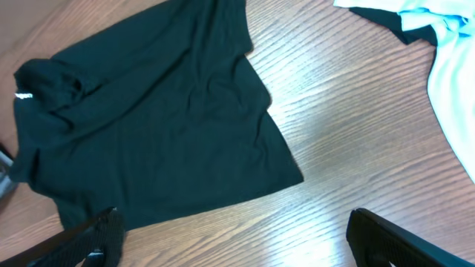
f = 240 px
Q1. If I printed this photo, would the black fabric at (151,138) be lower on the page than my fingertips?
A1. Nope.

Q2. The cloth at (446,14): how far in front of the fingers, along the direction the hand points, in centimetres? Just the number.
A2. 26.8

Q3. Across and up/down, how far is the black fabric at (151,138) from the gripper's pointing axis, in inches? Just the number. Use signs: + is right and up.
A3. (-6.4, -5.1)

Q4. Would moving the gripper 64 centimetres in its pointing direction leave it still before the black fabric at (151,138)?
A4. Nope.

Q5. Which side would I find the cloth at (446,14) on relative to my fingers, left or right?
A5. right

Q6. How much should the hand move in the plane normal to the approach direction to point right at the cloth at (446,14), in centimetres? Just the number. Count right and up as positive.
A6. (26.6, 8.2)

